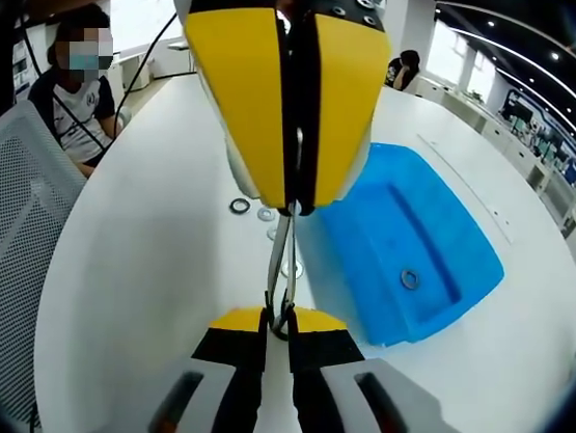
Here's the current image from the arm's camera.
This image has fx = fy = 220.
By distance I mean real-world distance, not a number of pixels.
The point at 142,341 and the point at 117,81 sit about 373.1 centimeters from each other.
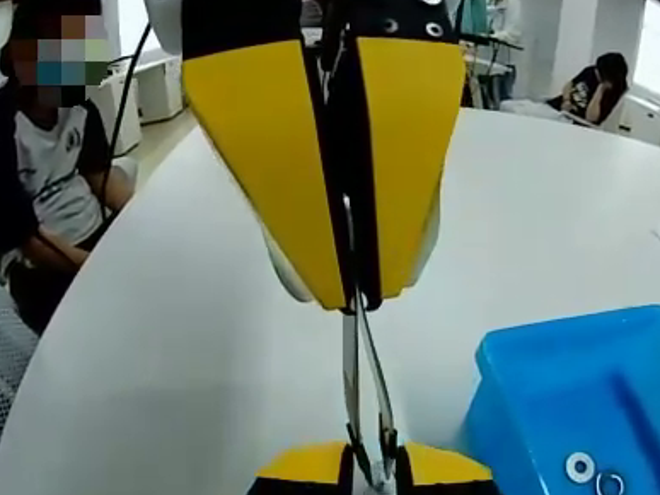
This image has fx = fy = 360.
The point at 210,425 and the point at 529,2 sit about 480.4 centimeters from each other.
